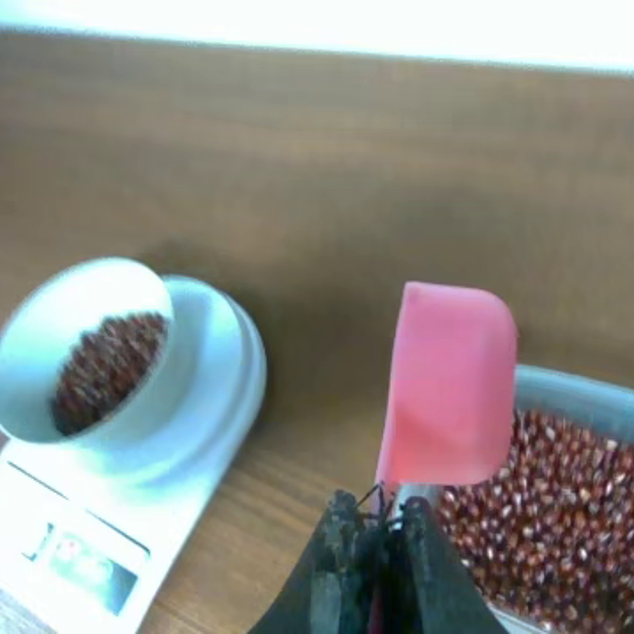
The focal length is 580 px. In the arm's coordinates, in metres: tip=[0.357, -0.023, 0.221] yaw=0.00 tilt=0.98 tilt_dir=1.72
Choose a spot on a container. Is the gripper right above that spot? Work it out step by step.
Container: at (629, 415)
Where the gripper would land: (488, 616)
Offset right in the image ≈ 0.075 m
Offset up in the image ≈ 0.077 m
Image right, in the arm's axes = (cos(yaw), sin(yaw)) = (cos(0.00), sin(0.00)) = (1.000, 0.000)
Image up, in the arm's axes = (-sin(yaw), cos(yaw)) = (0.000, 1.000)
Move = offset right · image right + offset up · image up = 0.075 · (1.000, 0.000) + 0.077 · (0.000, 1.000) = (0.075, 0.077) m
New position = tip + move = (0.357, -0.023) + (0.075, 0.077) = (0.432, 0.054) m
Length of the move = √(0.075² + 0.077²) = 0.107 m
Lined up (within 0.02 m)? 0.107 ≥ 0.02, so no
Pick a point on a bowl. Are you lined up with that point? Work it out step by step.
Bowl: at (106, 288)
Where the gripper would land: (488, 616)
Offset right in the image ≈ -0.226 m
Offset up in the image ≈ 0.185 m
Image right, in the arm's axes = (cos(yaw), sin(yaw)) = (cos(0.00), sin(0.00)) = (1.000, 0.000)
Image up, in the arm's axes = (-sin(yaw), cos(yaw)) = (0.000, 1.000)
Move = offset right · image right + offset up · image up = -0.226 · (1.000, 0.000) + 0.185 · (0.000, 1.000) = (-0.226, 0.185) m
New position = tip + move = (0.357, -0.023) + (-0.226, 0.185) = (0.131, 0.162) m
Length of the move = √((-0.226)² + 0.185²) = 0.292 m
Lined up (within 0.02 m)? 0.292 ≥ 0.02, so no
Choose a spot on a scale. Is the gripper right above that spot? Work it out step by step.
Scale: at (67, 534)
Where the gripper would land: (488, 616)
Offset right in the image ≈ -0.249 m
Offset up in the image ≈ 0.043 m
Image right, in the arm's axes = (cos(yaw), sin(yaw)) = (cos(0.00), sin(0.00)) = (1.000, 0.000)
Image up, in the arm's axes = (-sin(yaw), cos(yaw)) = (0.000, 1.000)
Move = offset right · image right + offset up · image up = -0.249 · (1.000, 0.000) + 0.043 · (0.000, 1.000) = (-0.249, 0.043) m
New position = tip + move = (0.357, -0.023) + (-0.249, 0.043) = (0.108, 0.020) m
Length of the move = √((-0.249)² + 0.043²) = 0.253 m
Lined up (within 0.02 m)? 0.253 ≥ 0.02, so no
